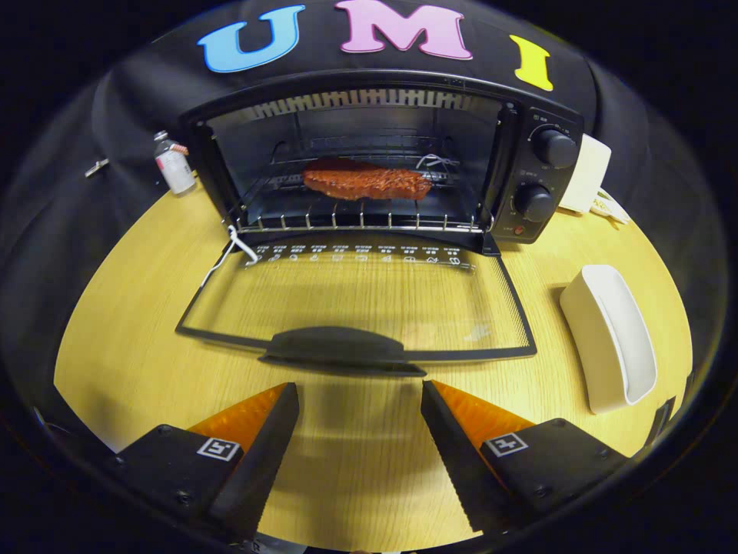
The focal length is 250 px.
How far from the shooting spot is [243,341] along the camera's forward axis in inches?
7.25

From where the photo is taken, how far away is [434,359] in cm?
16.5

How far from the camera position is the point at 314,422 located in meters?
0.15

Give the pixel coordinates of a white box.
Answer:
(587, 172)

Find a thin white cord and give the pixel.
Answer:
(227, 250)

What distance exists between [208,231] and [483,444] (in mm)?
393

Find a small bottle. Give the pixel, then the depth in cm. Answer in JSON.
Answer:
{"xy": [171, 164], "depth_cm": 33.8}

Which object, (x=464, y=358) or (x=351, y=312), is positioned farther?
(x=351, y=312)

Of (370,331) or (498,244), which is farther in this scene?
(498,244)

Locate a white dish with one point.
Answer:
(615,338)

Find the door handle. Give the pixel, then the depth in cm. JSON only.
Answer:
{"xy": [333, 351], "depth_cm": 17.6}

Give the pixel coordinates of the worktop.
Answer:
(127, 323)

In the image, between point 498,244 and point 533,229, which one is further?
point 498,244

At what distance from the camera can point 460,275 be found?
225mm

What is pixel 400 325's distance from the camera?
0.20m

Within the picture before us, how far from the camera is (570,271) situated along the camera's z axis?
22.2 cm

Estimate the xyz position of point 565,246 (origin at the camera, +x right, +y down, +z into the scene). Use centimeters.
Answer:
(25.3, -4.8, 24.8)

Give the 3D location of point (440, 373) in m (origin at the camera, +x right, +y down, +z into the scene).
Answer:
(0.053, 0.080, 0.167)

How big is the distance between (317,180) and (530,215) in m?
0.19

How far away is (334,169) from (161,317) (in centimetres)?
26.2

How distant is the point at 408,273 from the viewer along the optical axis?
23.1cm

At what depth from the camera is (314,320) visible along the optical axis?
204 mm

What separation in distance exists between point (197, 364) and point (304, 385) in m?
0.11
